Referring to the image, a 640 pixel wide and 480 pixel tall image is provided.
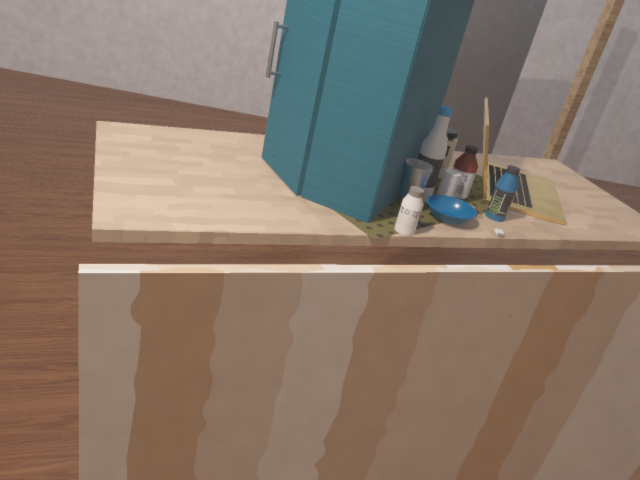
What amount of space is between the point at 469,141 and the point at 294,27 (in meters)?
2.09

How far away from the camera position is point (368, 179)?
121.6 centimetres

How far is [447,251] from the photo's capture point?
3.23 metres

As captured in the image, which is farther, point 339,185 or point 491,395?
point 339,185

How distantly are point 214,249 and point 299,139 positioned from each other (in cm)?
158.7

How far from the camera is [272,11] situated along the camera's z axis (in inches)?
167.56

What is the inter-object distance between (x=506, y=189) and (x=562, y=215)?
0.769ft

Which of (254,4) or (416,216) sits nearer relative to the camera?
(416,216)

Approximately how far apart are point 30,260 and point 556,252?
287.0 centimetres

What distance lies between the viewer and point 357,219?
126.3 centimetres

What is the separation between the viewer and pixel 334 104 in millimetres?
1186

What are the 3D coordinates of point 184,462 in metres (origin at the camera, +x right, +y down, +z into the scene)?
(-0.219, 0.359, 0.932)

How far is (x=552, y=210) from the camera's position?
1515 millimetres

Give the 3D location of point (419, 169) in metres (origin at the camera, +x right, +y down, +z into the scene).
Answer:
(0.226, -0.160, 1.311)

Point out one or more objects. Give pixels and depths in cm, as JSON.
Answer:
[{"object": "cylinder", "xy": [449, 182], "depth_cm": 139.4}, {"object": "laptop", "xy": [531, 187], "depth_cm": 164.0}]

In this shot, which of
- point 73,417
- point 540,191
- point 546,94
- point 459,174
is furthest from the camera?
point 546,94

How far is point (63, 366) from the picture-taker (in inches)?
76.20

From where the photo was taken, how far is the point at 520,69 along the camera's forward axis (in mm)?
3006
